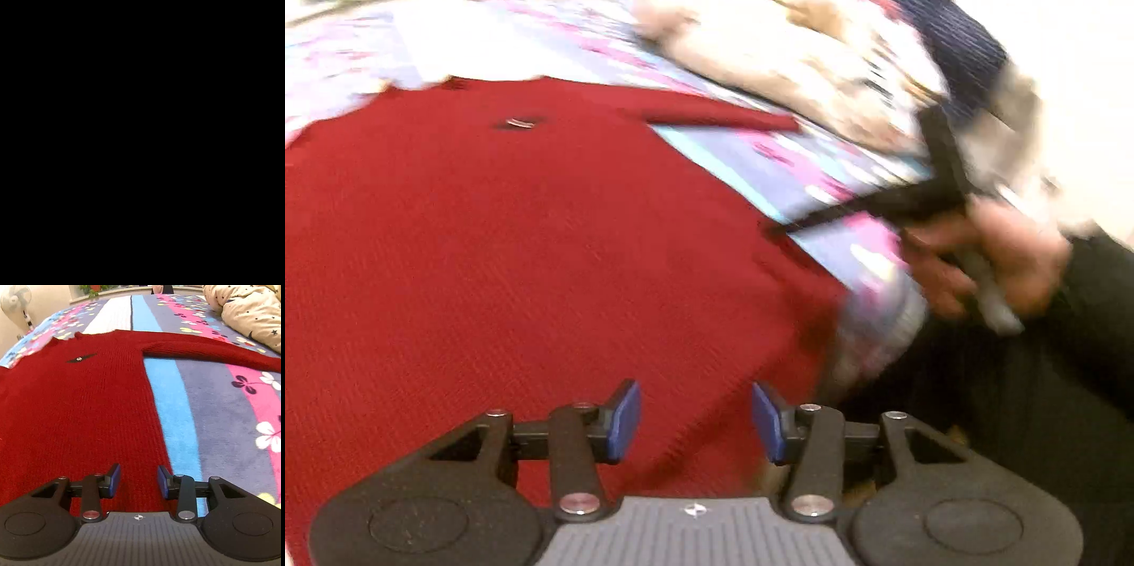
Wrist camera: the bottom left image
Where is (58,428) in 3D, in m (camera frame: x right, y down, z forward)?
(-0.129, 0.004, 0.234)

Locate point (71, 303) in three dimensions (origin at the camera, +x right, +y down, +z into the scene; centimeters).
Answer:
(-89.0, -158.4, 151.0)

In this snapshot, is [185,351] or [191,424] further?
[185,351]

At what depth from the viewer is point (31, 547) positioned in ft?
0.10

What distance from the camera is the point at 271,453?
0.630 feet

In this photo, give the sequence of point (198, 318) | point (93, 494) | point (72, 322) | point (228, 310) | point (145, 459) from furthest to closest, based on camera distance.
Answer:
point (72, 322), point (198, 318), point (228, 310), point (145, 459), point (93, 494)

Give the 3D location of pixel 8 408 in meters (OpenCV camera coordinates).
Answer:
(-0.303, -0.042, 0.281)

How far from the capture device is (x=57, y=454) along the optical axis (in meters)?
0.21

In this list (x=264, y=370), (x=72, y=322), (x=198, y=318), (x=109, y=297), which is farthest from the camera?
(x=109, y=297)

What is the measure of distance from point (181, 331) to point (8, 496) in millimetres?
633

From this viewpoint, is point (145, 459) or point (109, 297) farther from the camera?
point (109, 297)

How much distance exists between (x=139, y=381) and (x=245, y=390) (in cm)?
21.5

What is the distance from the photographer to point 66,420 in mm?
243

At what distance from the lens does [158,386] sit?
0.950 ft

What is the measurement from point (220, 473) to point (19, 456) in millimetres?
302

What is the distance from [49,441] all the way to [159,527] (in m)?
0.23

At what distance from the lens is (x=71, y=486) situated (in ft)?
0.28

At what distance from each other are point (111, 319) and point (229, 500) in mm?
796

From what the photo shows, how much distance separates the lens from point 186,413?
246 millimetres

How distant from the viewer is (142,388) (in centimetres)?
27.0

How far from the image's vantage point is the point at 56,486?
0.260 feet

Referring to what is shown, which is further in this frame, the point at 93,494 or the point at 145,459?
the point at 145,459

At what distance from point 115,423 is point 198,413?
129 mm
